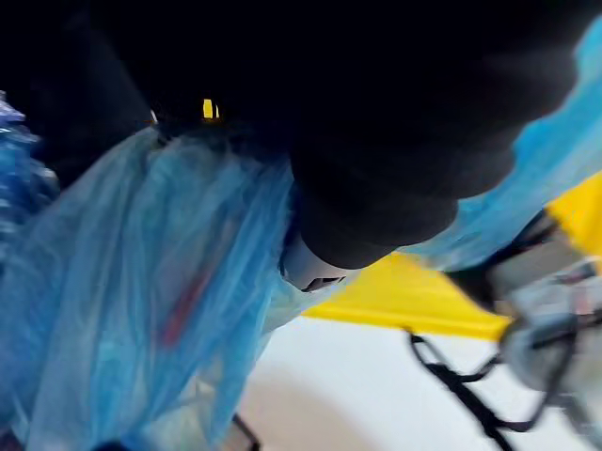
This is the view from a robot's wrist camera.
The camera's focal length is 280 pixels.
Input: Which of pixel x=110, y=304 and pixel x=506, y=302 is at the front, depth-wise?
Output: Pixel x=110, y=304
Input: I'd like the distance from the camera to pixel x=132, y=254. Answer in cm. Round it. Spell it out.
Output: Eleven centimetres
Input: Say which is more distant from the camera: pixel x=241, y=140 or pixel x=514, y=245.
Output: Pixel x=514, y=245
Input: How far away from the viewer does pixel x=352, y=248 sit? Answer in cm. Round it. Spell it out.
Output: Nine centimetres
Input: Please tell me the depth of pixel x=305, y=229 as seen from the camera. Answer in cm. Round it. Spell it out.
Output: Nine centimetres
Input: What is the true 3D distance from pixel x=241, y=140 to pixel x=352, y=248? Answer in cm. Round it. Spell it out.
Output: Five centimetres
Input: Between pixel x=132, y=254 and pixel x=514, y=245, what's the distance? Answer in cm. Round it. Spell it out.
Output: Seventeen centimetres
